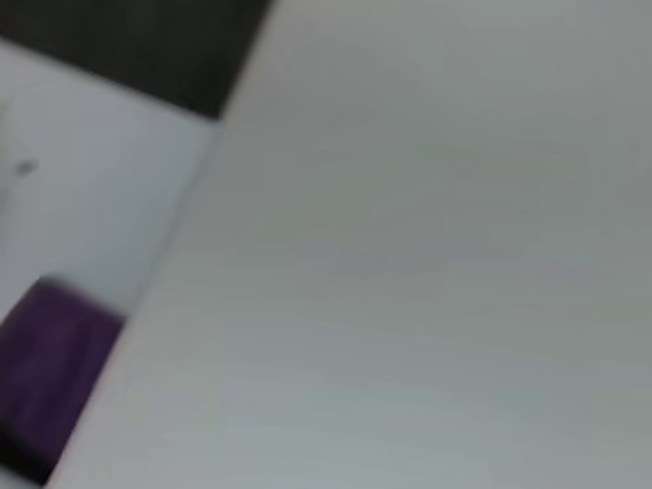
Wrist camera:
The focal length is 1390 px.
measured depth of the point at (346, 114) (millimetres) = 279
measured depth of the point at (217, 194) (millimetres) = 272
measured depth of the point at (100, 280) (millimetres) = 782
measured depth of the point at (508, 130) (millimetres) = 278
